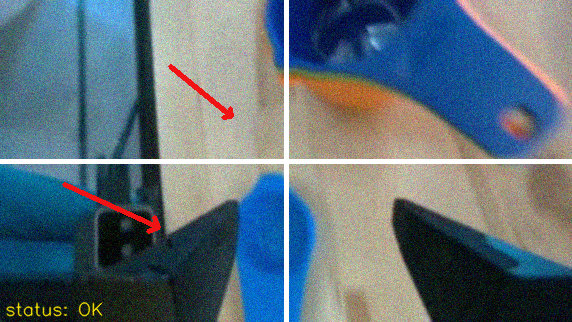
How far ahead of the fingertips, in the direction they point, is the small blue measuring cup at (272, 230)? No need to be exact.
The forward offset of the small blue measuring cup at (272, 230) from the gripper's fingertips along the approach axis is 60 mm.

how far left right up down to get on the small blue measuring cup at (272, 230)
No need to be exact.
Aiming the tool tip at the small blue measuring cup at (272, 230) without moving forward requires 23 mm to the left and 49 mm down.

